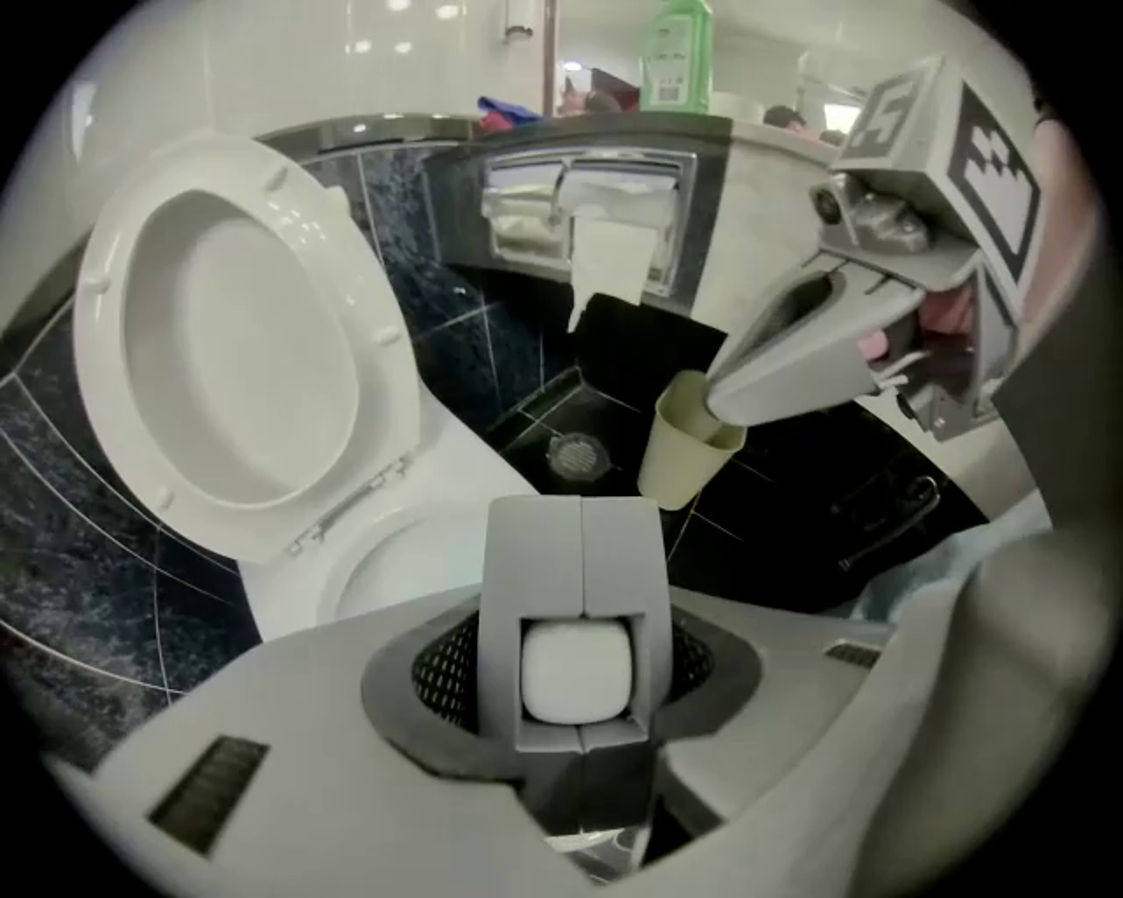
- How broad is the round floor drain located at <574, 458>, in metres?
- roughly 0.204 m
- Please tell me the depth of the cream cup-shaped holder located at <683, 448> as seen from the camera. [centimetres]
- roughly 52.9 cm
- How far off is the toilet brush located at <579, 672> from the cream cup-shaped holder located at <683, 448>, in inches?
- roughly 21.2 in
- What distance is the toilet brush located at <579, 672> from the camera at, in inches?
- roughly 2.5 in
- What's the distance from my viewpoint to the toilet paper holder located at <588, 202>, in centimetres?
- roughly 24.7 cm
